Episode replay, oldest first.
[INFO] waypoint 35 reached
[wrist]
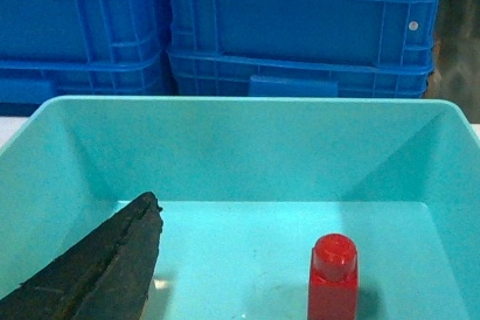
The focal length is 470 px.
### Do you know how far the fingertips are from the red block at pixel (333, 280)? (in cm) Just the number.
20.1

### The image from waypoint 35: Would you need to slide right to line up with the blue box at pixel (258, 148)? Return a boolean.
False

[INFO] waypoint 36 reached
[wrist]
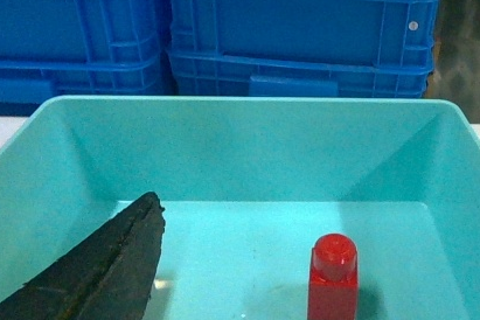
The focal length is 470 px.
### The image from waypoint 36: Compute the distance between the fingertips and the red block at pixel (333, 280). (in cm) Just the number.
20.1

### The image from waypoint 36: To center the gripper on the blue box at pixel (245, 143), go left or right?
left

